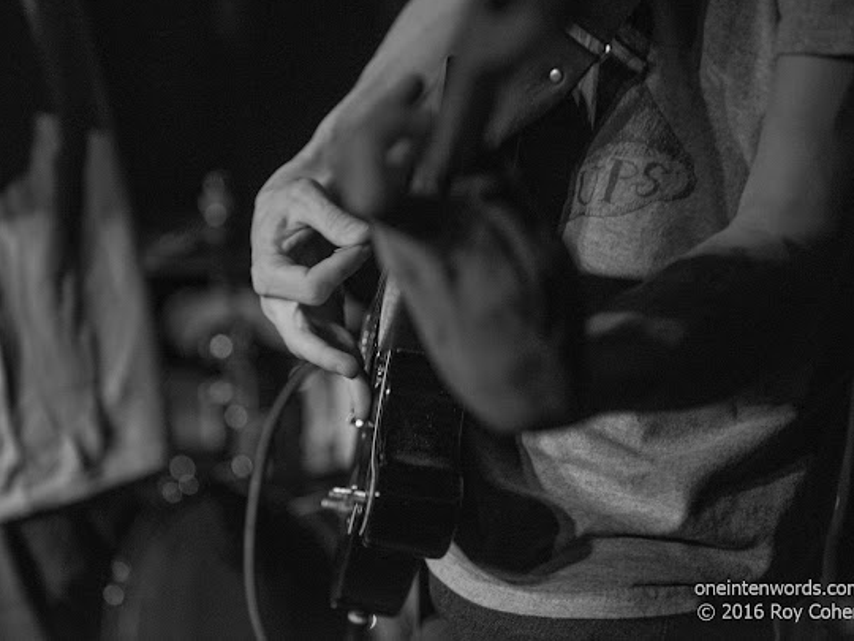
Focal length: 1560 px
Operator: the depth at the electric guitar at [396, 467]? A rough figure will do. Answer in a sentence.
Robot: The scene depth at the electric guitar at [396, 467] is 127 cm.
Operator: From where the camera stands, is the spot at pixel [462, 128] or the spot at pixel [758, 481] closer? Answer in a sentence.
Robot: Of the spot at pixel [462, 128] and the spot at pixel [758, 481], the lower depth value goes to the spot at pixel [462, 128].
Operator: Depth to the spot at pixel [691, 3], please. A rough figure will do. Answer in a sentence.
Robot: From the viewpoint of this photo, the spot at pixel [691, 3] is 119 cm away.
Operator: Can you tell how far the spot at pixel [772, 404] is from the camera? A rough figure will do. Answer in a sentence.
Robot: Looking through the camera, the spot at pixel [772, 404] is about 116 cm away.
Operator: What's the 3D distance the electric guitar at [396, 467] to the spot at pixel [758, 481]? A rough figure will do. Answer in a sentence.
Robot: The spot at pixel [758, 481] lies at a distance from the electric guitar at [396, 467] of about 29 cm.
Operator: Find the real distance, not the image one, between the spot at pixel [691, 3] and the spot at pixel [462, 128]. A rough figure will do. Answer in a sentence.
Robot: As the crow flies, the spot at pixel [691, 3] to the spot at pixel [462, 128] is 37 cm.
